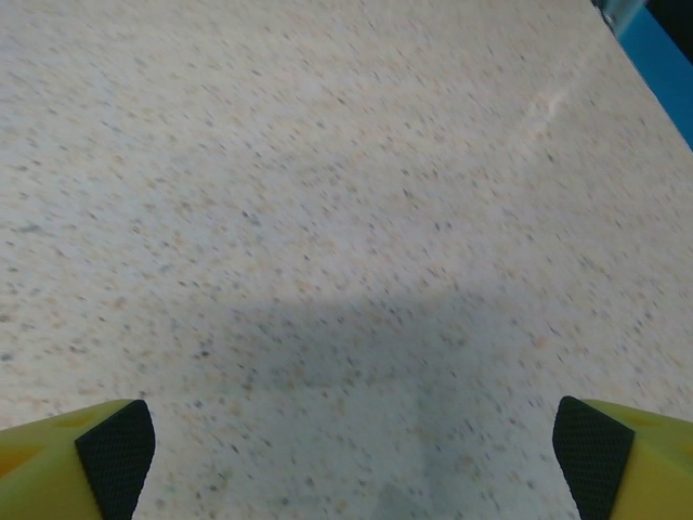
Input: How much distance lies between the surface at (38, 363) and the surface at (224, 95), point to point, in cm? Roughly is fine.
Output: ~17 centimeters
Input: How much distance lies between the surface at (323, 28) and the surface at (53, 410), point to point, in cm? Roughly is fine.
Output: ~28 centimeters
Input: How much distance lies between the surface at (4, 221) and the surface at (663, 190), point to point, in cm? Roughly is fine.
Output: ~37 centimeters
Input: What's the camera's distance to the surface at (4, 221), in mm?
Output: ~192 millimeters
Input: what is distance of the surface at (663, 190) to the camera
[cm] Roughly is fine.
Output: ~27 centimeters
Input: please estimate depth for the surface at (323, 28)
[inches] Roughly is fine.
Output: ~12 inches
